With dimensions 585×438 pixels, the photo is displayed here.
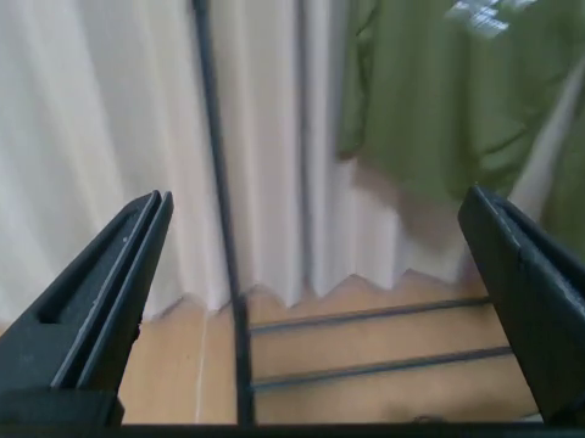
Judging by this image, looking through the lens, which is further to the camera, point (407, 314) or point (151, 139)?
point (407, 314)

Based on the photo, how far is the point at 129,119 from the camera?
2.561 ft

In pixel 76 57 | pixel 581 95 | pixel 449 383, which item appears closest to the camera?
pixel 581 95

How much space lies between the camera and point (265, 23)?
0.716m

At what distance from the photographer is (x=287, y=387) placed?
34.69 inches

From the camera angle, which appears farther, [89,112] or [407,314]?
[407,314]

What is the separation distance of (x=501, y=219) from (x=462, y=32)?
1.923ft

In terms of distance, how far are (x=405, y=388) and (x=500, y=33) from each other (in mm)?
703

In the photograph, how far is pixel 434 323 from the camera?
1018 mm

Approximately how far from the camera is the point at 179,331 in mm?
1025

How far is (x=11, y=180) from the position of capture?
0.800 metres

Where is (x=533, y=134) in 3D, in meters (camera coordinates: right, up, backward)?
(0.365, 0.129, -0.610)

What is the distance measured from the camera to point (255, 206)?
38.17 inches

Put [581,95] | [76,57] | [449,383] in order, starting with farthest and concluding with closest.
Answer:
[449,383]
[76,57]
[581,95]

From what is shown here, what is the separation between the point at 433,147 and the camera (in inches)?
28.36

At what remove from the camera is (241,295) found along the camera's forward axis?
110.2 cm

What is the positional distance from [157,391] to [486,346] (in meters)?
0.778

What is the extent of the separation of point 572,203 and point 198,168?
66.0cm

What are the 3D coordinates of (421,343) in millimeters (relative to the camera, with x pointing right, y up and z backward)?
(309, -303, -972)

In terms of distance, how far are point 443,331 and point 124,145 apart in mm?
856

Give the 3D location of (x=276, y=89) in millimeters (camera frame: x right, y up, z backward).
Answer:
(-34, 251, -767)

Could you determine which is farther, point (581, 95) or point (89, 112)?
point (89, 112)

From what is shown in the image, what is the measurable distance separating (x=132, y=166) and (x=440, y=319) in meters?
0.830
